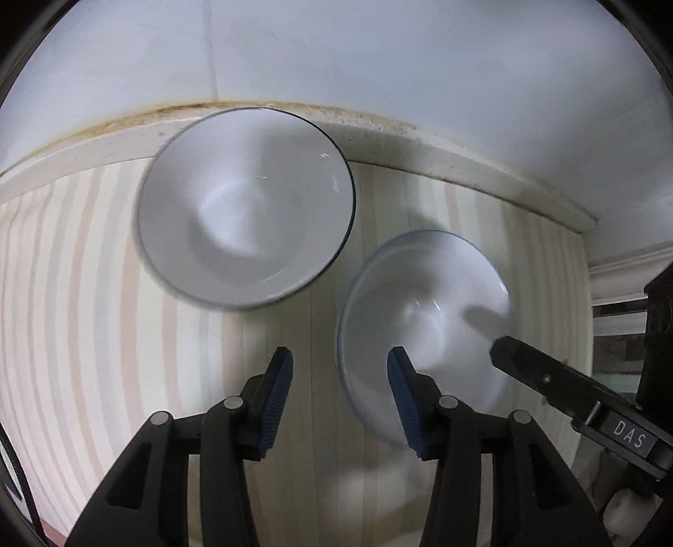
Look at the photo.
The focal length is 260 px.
How far is pixel (321, 83) located from pixel (518, 233) (cm)? Round it. Write numbers in words.
=> twenty-seven centimetres
Work out how far pixel (321, 83) is from the camera's viewpoint. (Unit: cm) Round it. Write numbers in words.
=> sixteen centimetres
What's the distance from my viewpoint to pixel (497, 298) (cm)? Round it. Write numbers in words.
=> sixteen centimetres
Pixel (559, 242) to pixel (162, 332), how far (cm)? Round it. Write numbers in words.
=> fifty centimetres
Calculate the distance from pixel (403, 387) to pixel (497, 298). (Unit: cm) Round it. Write numbers in words.
=> twelve centimetres
